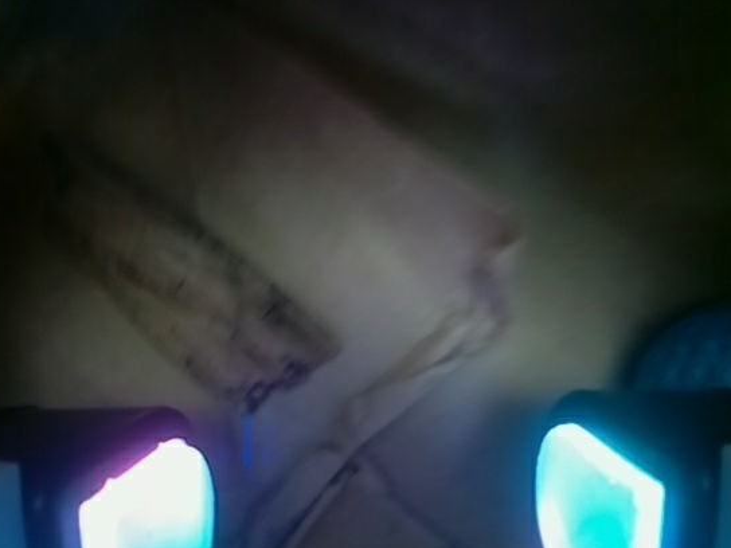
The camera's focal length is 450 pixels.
| the blue ball seen at (726, 343) depth value | 84 millimetres |
| the wood chip seen at (194, 288) z-depth | 87 millimetres |
| depth of the spot at pixel (606, 310) | 89 millimetres |
| depth at the spot at pixel (613, 364) | 89 millimetres |
| the spot at pixel (262, 525) depth value | 85 millimetres |
| camera range to the spot at pixel (286, 83) | 89 millimetres |
| the spot at pixel (730, 375) z distance from camera | 82 millimetres |
